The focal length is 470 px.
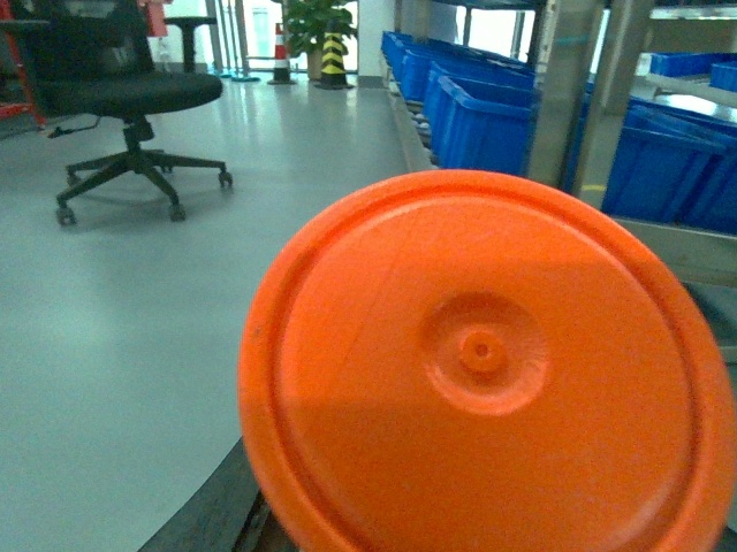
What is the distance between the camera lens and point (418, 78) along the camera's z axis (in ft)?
5.295

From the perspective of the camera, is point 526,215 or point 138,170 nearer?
point 526,215

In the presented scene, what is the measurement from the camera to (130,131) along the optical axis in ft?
5.536

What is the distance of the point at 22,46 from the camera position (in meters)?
1.358

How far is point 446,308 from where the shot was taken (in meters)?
0.070

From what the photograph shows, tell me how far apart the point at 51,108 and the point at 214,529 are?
1827mm

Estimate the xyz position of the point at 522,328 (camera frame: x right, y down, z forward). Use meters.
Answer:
(0.022, 0.006, 0.071)

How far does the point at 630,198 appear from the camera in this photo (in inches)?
34.15

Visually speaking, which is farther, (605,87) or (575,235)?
(605,87)

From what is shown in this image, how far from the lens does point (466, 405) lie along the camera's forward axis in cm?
6.9

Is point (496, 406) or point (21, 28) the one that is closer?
point (496, 406)

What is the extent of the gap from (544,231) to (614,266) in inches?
0.45

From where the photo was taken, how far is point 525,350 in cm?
7.1

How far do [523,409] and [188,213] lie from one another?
5.866 ft

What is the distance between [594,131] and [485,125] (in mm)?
202

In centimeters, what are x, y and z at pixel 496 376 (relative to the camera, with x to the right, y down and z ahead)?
(1.8, 1.3, 6.9)

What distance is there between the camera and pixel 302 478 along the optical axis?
0.214 ft

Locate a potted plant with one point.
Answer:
[313, 24]
